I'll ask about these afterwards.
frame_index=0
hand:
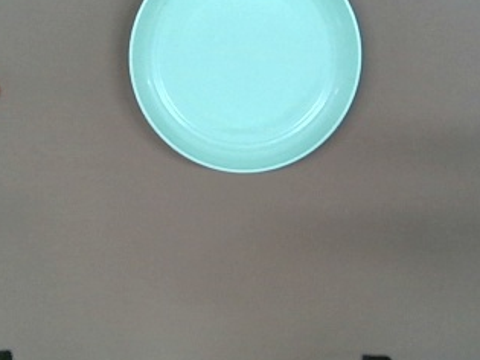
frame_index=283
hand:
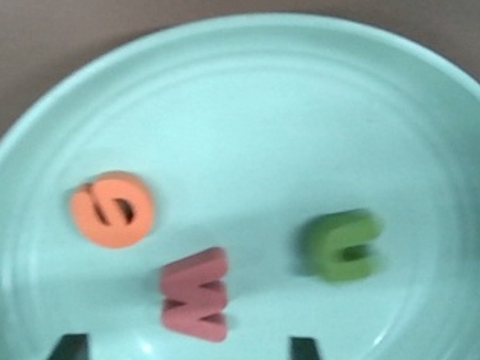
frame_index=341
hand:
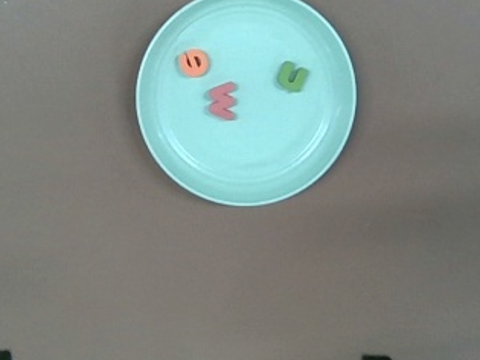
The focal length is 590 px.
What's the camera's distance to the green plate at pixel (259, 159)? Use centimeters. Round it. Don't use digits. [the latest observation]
fifty-seven centimetres

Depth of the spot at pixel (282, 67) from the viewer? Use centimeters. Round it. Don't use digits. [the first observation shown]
fifty-two centimetres

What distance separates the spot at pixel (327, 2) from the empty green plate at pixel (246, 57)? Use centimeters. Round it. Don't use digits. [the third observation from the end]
eight centimetres

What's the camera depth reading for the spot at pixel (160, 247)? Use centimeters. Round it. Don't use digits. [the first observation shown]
fifty-eight centimetres

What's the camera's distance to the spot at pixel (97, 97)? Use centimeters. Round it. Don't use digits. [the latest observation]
fifty-five centimetres

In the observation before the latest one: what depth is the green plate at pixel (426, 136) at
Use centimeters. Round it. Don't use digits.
nineteen centimetres

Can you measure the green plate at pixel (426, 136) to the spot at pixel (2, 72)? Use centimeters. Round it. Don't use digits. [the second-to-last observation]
fourteen centimetres

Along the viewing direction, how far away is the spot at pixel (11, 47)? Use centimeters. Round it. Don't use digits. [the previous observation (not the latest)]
eighteen centimetres

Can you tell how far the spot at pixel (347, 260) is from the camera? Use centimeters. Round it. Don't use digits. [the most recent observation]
sixty centimetres

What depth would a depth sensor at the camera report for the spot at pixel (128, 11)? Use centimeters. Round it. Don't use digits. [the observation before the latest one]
eighteen centimetres

